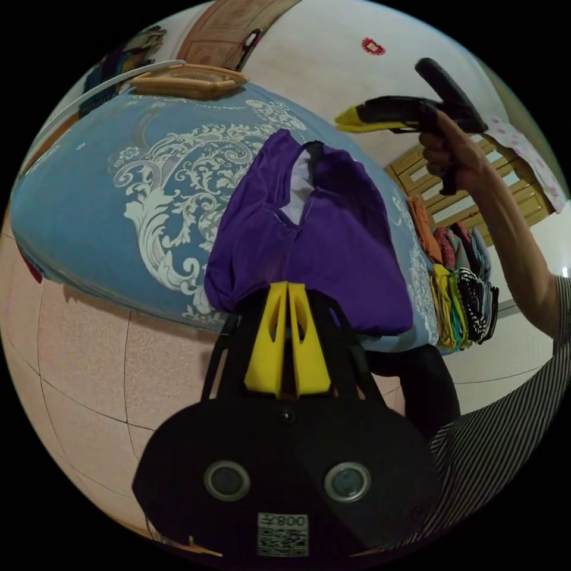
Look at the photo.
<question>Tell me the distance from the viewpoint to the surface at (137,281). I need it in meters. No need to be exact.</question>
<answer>About 0.19 m</answer>
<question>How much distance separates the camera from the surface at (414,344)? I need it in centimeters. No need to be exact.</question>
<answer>About 59 cm</answer>
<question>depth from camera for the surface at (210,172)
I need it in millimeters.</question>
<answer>About 285 mm</answer>
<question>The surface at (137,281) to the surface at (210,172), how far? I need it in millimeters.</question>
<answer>About 266 mm</answer>
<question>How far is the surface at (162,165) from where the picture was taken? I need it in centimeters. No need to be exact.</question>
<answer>About 23 cm</answer>
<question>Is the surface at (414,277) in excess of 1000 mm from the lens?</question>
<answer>Nope</answer>
